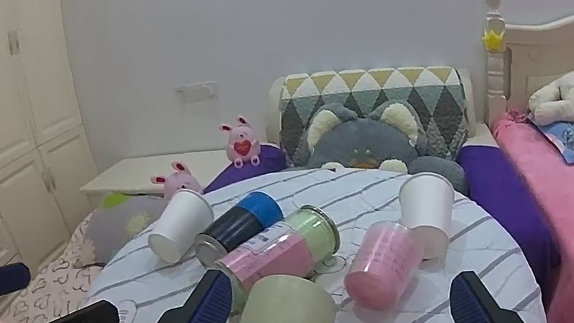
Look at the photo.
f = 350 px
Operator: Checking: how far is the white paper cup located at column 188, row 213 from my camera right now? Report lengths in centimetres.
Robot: 43.0 cm.
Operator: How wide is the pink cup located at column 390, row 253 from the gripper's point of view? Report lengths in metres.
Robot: 0.055 m.
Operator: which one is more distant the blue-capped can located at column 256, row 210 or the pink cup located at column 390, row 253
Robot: The blue-capped can.
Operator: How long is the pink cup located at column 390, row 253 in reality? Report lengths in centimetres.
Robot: 8.5 cm.
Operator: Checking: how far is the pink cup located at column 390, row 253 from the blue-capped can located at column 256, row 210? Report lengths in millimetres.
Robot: 181 mm.
